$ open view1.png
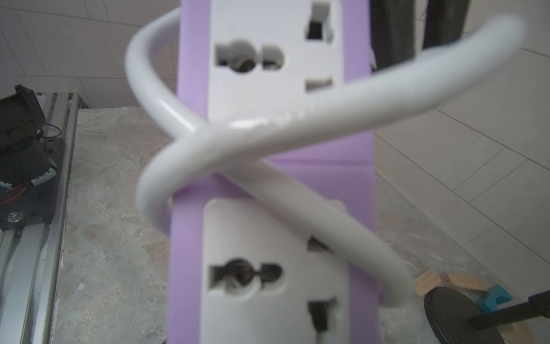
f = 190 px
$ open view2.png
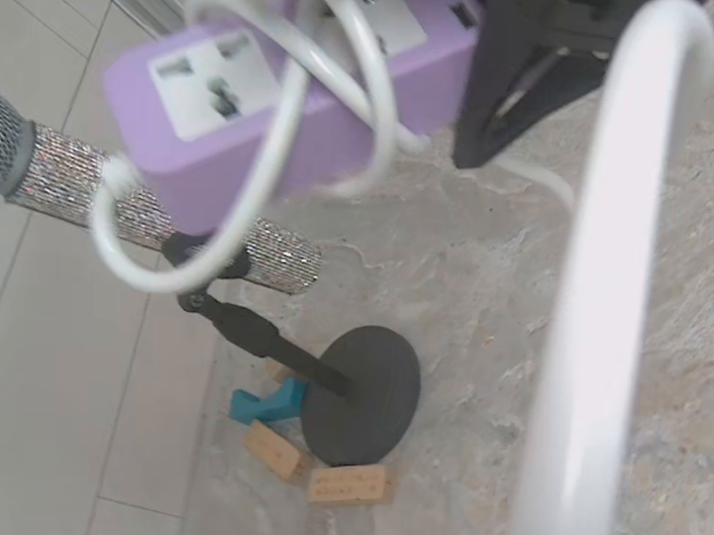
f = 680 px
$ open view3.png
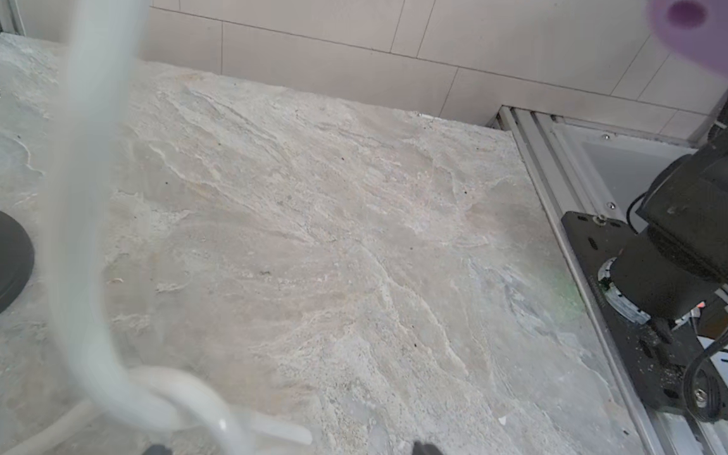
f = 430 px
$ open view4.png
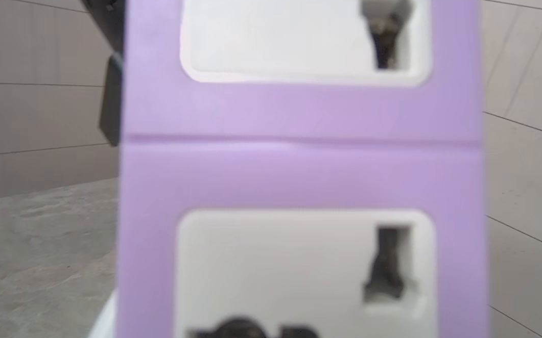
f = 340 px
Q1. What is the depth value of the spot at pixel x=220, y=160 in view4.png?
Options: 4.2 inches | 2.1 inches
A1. 2.1 inches

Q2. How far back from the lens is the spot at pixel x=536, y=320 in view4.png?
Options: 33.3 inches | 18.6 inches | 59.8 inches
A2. 18.6 inches

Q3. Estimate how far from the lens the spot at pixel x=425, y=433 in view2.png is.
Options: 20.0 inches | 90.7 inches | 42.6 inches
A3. 20.0 inches

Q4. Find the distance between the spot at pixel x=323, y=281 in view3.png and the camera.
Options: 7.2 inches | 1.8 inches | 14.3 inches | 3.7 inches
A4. 14.3 inches

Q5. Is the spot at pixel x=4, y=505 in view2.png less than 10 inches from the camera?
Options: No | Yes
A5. No

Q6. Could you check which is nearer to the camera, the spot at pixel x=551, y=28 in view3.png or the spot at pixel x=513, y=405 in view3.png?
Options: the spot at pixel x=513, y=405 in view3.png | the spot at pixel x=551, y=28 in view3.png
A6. the spot at pixel x=513, y=405 in view3.png

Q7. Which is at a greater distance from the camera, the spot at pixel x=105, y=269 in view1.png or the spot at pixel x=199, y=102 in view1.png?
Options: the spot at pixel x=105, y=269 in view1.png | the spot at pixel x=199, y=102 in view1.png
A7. the spot at pixel x=105, y=269 in view1.png

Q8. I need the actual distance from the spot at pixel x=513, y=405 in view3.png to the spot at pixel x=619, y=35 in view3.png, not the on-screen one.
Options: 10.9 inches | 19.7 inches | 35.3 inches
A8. 19.7 inches

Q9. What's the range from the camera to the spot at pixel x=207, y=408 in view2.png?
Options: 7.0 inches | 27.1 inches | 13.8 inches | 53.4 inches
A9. 27.1 inches

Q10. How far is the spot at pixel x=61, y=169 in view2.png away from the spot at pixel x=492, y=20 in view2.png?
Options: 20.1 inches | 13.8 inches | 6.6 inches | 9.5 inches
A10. 9.5 inches

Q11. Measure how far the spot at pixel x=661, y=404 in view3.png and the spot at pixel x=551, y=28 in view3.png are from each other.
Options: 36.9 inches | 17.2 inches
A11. 17.2 inches

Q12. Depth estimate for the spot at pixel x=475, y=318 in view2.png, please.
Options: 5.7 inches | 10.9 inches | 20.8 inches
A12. 20.8 inches

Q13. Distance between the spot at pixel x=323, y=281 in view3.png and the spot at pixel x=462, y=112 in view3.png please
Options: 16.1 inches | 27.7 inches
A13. 16.1 inches

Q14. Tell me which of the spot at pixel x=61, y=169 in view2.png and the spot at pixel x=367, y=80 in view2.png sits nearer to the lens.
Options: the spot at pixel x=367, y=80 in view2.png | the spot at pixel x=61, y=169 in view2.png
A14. the spot at pixel x=367, y=80 in view2.png

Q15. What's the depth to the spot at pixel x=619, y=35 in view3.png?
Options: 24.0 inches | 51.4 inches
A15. 24.0 inches

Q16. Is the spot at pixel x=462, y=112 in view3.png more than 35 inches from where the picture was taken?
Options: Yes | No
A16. No

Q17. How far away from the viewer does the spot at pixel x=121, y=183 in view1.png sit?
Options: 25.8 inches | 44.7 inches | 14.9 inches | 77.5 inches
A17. 14.9 inches

